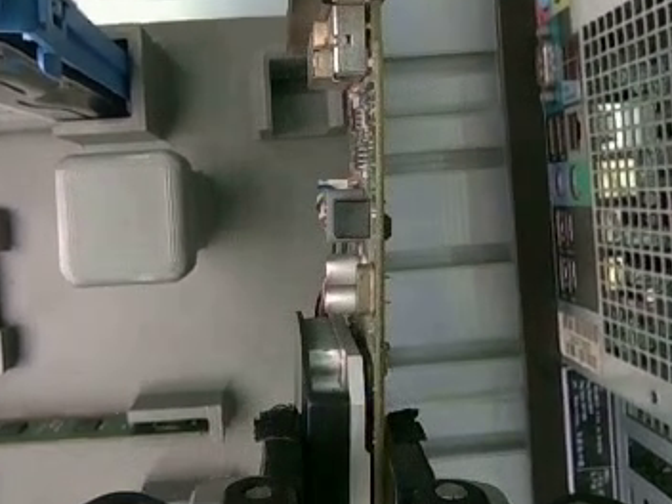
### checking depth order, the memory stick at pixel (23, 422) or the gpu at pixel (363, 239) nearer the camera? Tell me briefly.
The gpu is closest.

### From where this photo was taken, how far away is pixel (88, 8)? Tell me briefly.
Looks like 29.8 cm.

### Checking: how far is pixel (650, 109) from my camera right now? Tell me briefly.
Roughly 21.5 cm from the viewpoint.

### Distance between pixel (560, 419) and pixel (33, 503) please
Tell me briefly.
Somewhere around 21.5 cm.

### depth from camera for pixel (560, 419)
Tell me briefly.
30.6 cm.

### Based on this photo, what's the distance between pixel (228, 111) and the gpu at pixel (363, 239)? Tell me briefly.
Straight line: 16.1 cm.

